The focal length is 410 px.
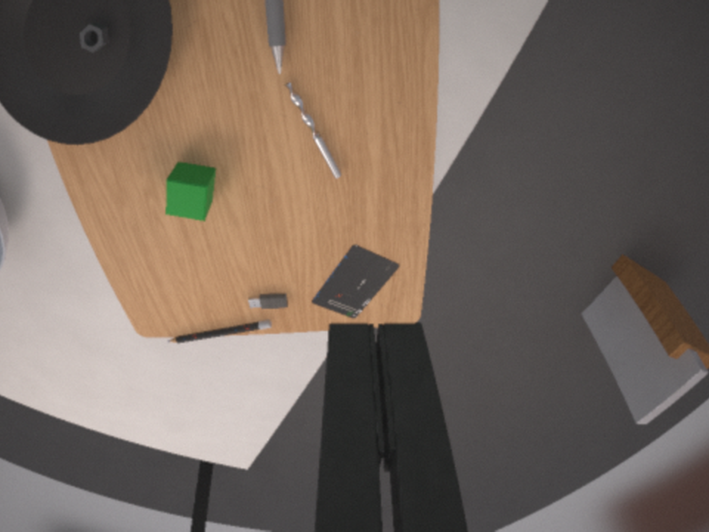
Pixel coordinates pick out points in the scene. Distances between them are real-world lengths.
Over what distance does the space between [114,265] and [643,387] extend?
5.756ft

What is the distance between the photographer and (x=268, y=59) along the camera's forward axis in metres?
0.266

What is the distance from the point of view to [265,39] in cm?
25.5

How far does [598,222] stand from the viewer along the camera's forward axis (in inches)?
55.72

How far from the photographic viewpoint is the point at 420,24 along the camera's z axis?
0.840ft

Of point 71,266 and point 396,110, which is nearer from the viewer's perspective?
point 396,110

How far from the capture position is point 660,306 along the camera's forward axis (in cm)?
128.3

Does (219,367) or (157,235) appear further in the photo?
(219,367)

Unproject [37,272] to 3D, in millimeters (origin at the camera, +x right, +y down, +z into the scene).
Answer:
(-360, 8, 371)

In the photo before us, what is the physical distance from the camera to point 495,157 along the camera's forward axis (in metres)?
1.225

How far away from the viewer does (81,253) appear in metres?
0.361

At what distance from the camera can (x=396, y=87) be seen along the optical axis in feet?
0.941

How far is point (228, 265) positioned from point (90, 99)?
200 mm

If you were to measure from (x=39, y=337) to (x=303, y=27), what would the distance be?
0.514 meters

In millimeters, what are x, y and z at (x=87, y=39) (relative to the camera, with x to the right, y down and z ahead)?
(-194, -169, 226)

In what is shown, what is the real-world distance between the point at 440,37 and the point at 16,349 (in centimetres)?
66.4

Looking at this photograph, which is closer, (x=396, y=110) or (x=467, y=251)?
(x=396, y=110)

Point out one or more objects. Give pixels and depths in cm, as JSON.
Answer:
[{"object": "USB stick", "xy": [269, 300], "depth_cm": 40.6}, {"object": "pencil", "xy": [222, 331], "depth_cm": 43.4}, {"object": "nut", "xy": [89, 42], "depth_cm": 22.8}, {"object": "card", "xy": [355, 281], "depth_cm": 40.7}, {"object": "block", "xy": [189, 191], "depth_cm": 29.2}, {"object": "plate", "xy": [71, 74], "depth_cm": 24.4}]
